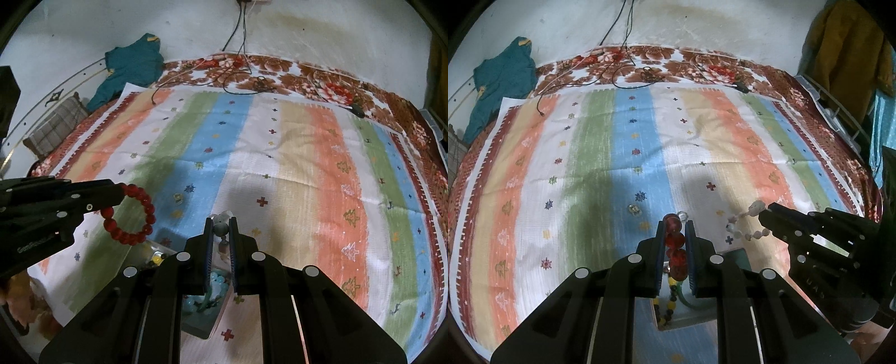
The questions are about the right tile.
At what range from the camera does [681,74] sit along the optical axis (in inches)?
25.53

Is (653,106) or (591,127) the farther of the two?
(653,106)

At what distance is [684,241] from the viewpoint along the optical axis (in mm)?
117

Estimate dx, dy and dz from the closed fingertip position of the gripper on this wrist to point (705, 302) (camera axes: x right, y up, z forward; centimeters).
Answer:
(4.9, -15.5, 9.7)

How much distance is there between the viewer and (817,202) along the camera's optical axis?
1.250 feet

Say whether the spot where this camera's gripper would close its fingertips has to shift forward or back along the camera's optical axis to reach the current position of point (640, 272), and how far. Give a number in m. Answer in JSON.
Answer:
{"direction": "back", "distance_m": 0.061}

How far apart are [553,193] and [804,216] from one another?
1.321ft

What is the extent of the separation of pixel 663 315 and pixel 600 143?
1.251 feet

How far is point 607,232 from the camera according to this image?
0.269 metres

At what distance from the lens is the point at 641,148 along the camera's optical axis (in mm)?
385

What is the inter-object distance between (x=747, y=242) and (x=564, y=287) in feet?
1.029

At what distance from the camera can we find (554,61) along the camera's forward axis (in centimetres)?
55.6

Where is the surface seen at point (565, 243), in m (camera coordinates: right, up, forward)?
(-0.188, -0.101, 0.240)

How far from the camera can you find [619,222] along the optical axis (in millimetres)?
285

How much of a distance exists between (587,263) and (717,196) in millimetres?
273

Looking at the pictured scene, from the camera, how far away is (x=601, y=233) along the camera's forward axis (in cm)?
26.6

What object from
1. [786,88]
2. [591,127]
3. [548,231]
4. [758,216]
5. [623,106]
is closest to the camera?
[758,216]

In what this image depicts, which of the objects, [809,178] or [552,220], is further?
[809,178]

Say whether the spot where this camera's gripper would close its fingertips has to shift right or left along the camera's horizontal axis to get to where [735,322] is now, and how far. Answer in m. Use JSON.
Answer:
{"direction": "right", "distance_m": 0.020}

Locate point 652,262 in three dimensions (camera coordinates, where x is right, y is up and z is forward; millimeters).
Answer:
(-11, -37, 75)

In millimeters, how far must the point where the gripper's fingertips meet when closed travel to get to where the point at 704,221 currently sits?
190

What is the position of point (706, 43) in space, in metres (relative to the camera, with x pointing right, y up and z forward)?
(0.173, 0.789, 0.715)

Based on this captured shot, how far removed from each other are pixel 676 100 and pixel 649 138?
0.218 metres

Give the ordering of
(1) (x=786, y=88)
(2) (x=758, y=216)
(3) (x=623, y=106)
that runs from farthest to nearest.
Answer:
(1) (x=786, y=88) > (3) (x=623, y=106) > (2) (x=758, y=216)

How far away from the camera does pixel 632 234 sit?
279mm

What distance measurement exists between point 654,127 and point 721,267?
41.8cm

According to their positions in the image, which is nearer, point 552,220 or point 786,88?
point 552,220
